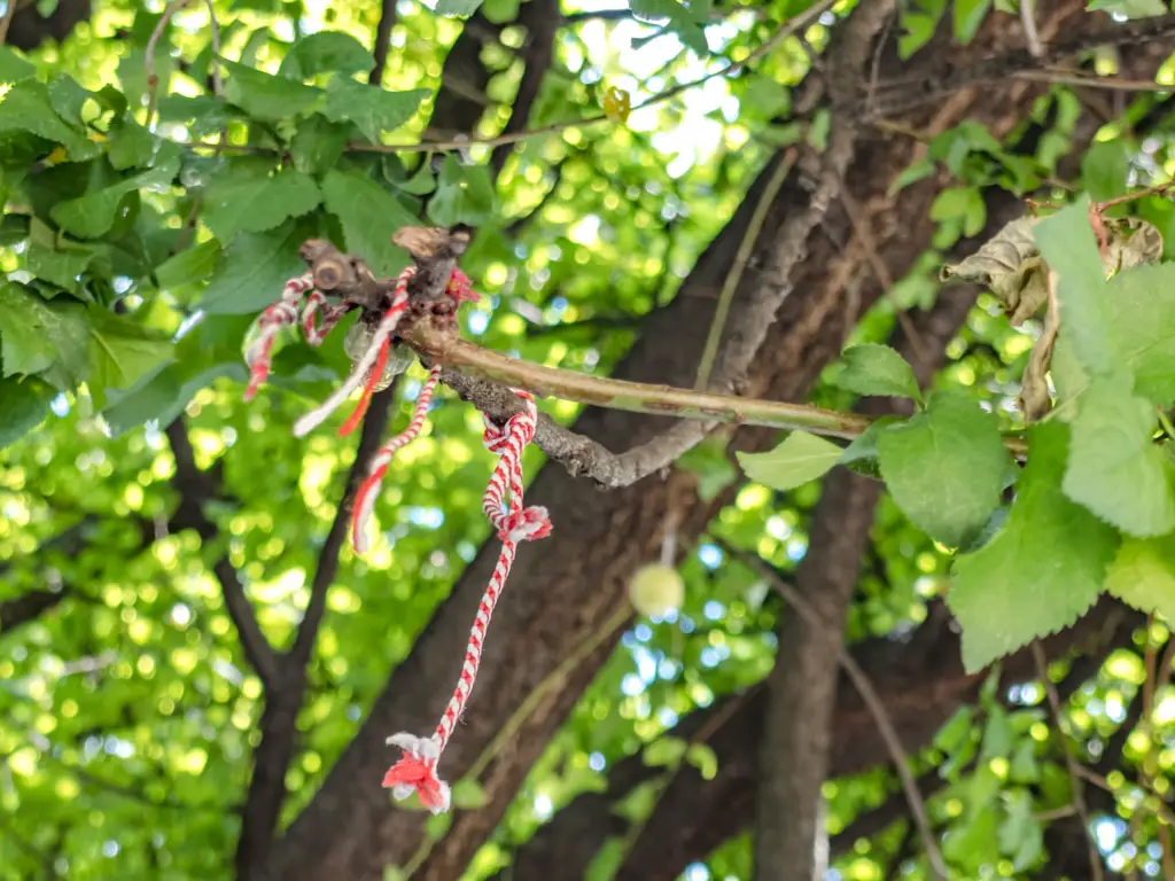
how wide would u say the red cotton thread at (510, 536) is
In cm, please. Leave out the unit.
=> 0.3
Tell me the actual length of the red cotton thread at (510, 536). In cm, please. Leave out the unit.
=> 9.7
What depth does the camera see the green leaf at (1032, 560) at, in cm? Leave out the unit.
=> 34.6
